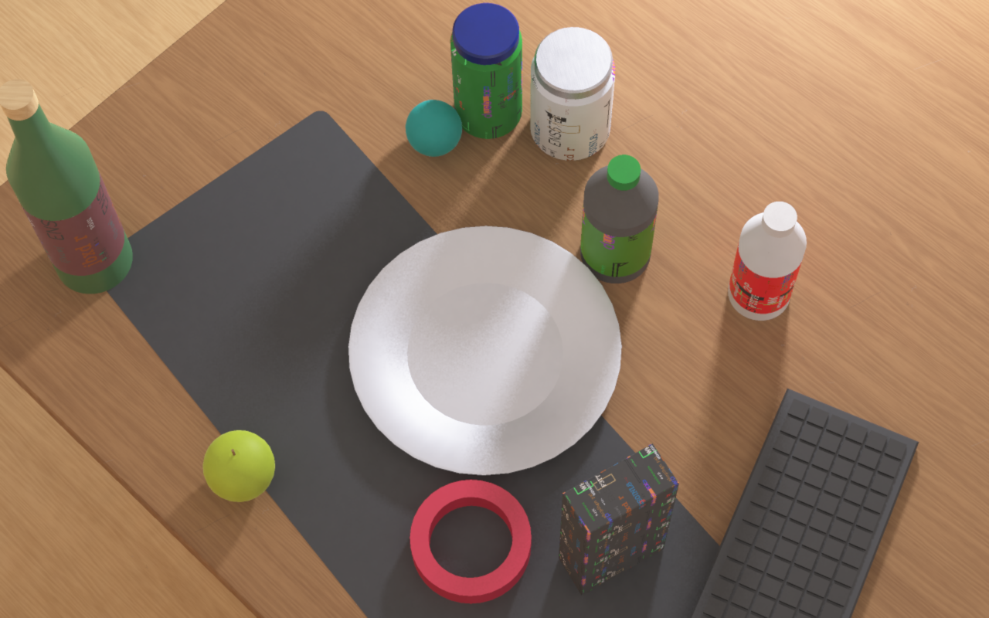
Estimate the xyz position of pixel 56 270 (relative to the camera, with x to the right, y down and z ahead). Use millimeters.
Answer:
(-423, -37, 1711)

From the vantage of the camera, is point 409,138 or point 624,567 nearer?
point 624,567

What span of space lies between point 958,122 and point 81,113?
1.291 meters

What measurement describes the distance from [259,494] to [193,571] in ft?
2.182

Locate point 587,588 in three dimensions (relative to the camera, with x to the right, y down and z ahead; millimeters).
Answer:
(83, 249, 1579)

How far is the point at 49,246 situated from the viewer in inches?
64.90

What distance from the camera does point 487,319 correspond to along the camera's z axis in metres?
1.707

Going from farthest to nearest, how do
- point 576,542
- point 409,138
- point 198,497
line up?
1. point 409,138
2. point 198,497
3. point 576,542

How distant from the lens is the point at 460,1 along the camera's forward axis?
187.2 cm

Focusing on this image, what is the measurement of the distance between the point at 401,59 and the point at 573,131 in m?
0.225

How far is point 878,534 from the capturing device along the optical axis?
159.9 cm

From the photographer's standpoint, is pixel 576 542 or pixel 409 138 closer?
pixel 576 542

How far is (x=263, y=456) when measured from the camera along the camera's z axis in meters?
1.599

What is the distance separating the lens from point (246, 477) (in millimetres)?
1589

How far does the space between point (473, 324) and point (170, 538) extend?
73.0 centimetres

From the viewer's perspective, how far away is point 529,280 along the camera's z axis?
1.720 m

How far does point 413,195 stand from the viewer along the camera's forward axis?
1.772m

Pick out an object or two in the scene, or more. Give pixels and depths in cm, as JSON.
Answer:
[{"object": "ball", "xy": [433, 127], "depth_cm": 174.4}, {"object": "plate", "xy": [484, 350], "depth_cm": 169.3}]
